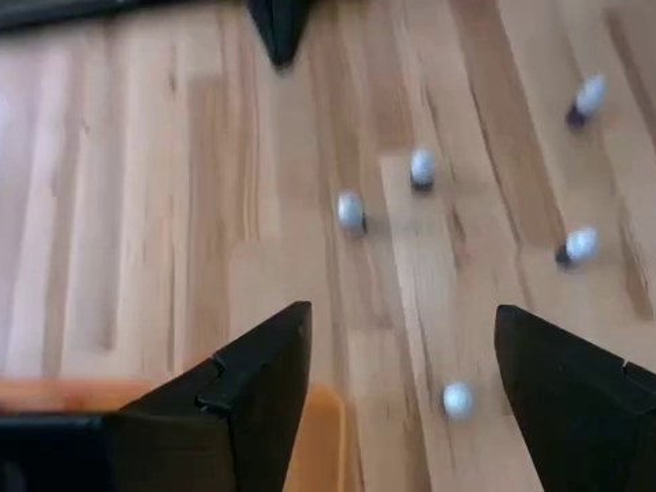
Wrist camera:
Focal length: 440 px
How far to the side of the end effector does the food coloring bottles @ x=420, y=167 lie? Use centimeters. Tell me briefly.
Roughly 2.4 centimeters to the right for the food coloring bottles @ x=420, y=167.
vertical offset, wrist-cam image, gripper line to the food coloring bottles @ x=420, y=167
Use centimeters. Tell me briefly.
Around 0.2 centimeters up, I think.
